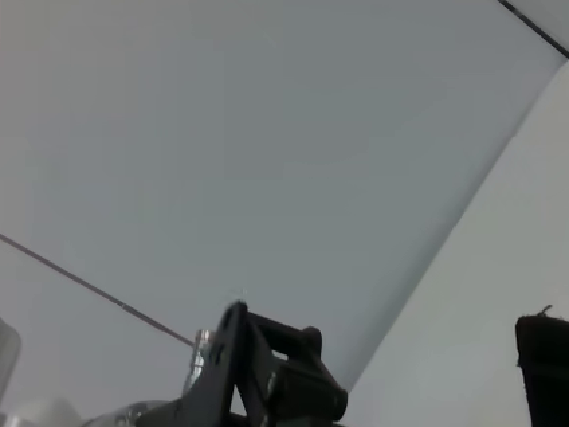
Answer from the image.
Input: Not the pixel distance, the real one: how far is the surface at column 181, row 153 from the surface at column 279, row 290 in millimeters?
Output: 151 mm
Input: Not the pixel distance, the real one: how far is the surface at column 469, row 293 from the surface at column 367, row 133 in millimeters?
Output: 172 mm
Input: Not the pixel distance, the real one: how far is the surface at column 360, row 86 from the surface at column 317, row 314 in millimeters?
Output: 209 mm
Input: Say the depth of the surface at column 181, row 153. (in millimeters)
Output: 689 mm
Input: Depth reading at the surface at column 469, row 293 in millimeters?
Output: 649 mm
Input: Camera distance of the surface at column 279, row 290 in millimeters?
Output: 728 mm
